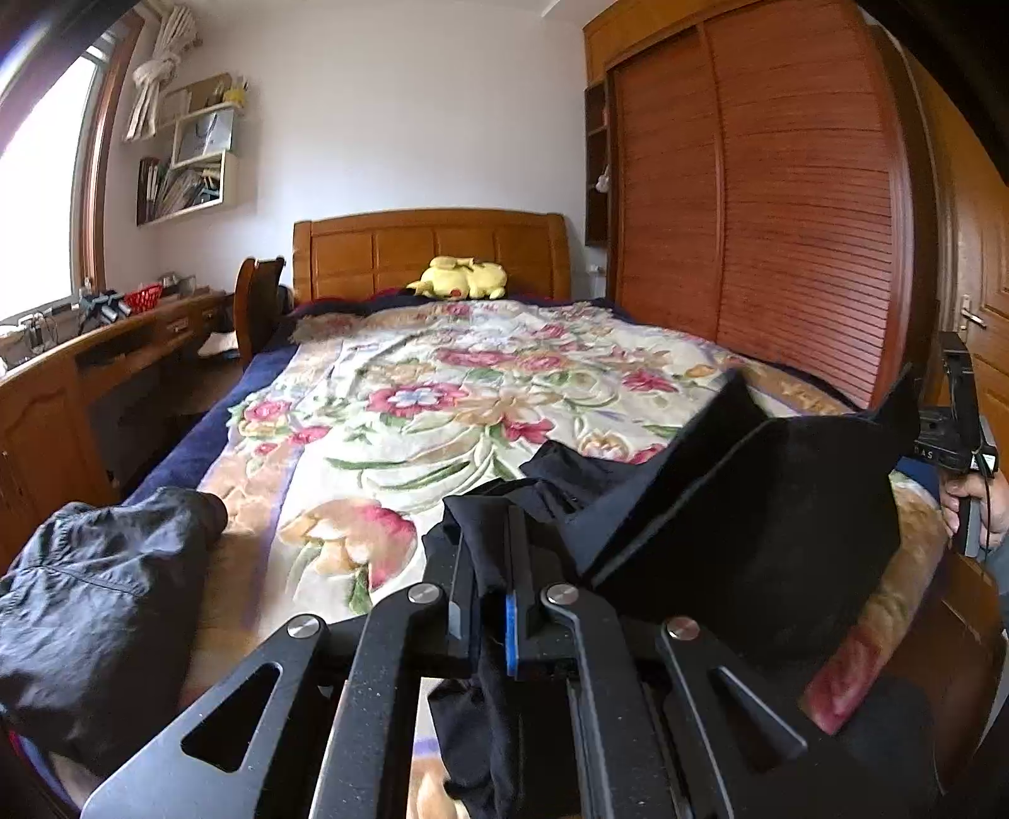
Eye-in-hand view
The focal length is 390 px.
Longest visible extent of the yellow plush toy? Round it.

approx. 0.4 m

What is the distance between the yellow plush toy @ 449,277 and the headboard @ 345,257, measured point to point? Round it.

approx. 0.5 m

